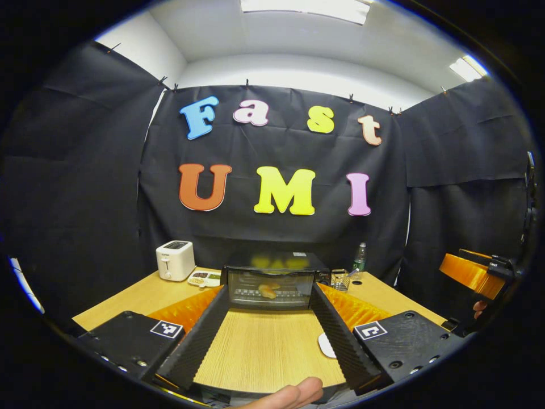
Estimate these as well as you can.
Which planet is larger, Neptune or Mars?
Neptune
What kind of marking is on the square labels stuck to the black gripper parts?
They have a blocky black-and-white marker pattern.
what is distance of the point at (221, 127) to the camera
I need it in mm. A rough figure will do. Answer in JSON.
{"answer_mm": 1030}
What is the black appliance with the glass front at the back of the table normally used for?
Baking or heating food
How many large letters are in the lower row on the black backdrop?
Three letters
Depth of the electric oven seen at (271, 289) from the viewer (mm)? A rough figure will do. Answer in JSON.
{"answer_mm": 479}
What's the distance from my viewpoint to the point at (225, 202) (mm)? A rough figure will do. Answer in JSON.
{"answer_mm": 972}
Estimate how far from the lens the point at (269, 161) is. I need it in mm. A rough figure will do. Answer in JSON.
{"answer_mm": 1025}
